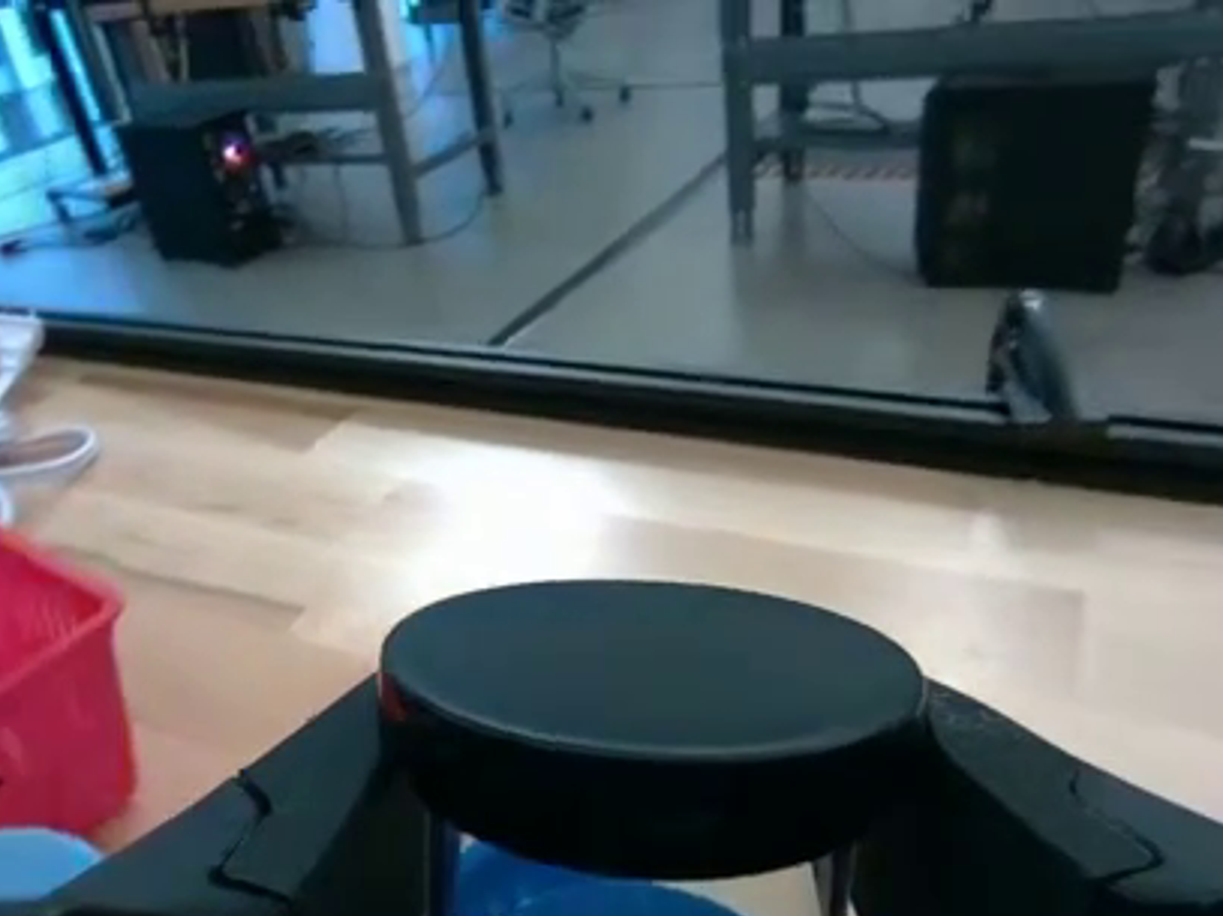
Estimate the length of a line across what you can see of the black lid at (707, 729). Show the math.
Real size ≈ 4.4 cm
Edges: (392, 729), (924, 729)
Apparent size = 924 - 392 = 532 px
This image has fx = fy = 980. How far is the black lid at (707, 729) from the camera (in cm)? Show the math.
Distance = focal length * real size / apparent size = 980 * 4.4 / 532 = 8.1 cm
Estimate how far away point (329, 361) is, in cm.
42.5
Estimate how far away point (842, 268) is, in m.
2.627
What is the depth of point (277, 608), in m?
0.311
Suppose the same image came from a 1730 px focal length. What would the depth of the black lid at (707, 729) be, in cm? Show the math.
Distance = focal length * real size / apparent size = 1730 * 4.4 / 532 = 14.3 cm
